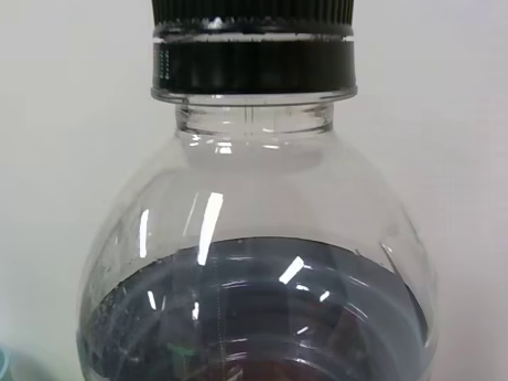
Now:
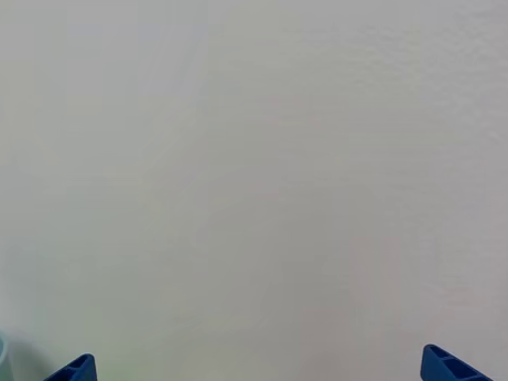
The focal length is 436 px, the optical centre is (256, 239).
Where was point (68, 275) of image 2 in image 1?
[66, 287]
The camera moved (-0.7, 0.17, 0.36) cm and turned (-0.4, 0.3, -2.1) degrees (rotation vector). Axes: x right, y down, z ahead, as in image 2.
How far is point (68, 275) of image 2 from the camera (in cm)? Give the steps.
Match in image 1: (66, 287)
Lens distortion: small
With the camera's turn undone = (66, 287) rotated by (0.4, -0.3, 2.1) degrees = (62, 277)
Shift in x = 62 - 68 = -6 px, too small to triangulate
Estimated depth ≈ 33.8 cm
